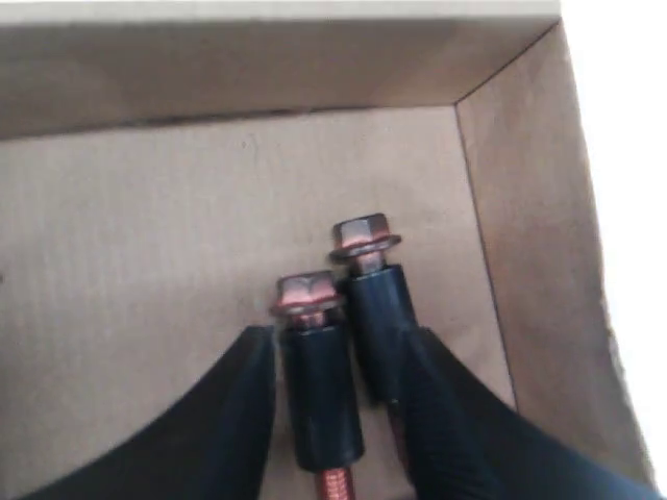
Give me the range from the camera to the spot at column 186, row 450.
It's 2.7 inches away.
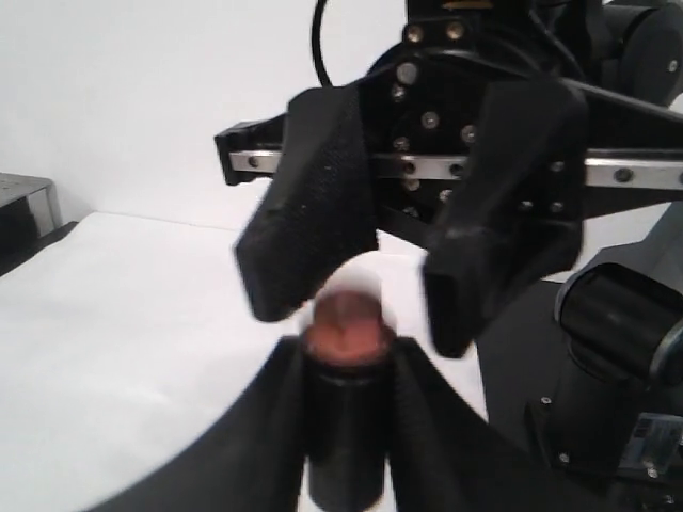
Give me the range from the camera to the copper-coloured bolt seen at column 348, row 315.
It's 4.1 inches away.
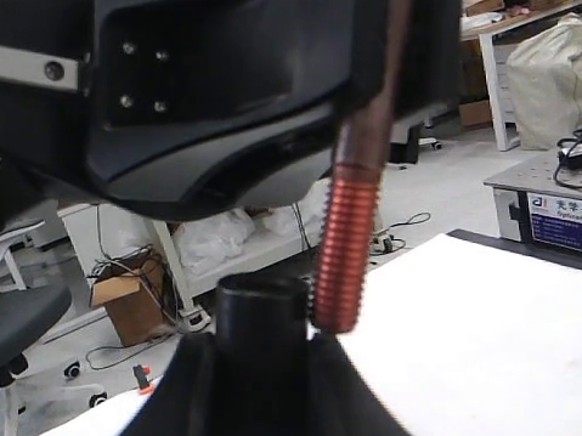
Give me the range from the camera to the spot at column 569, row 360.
It's 21.3 inches away.
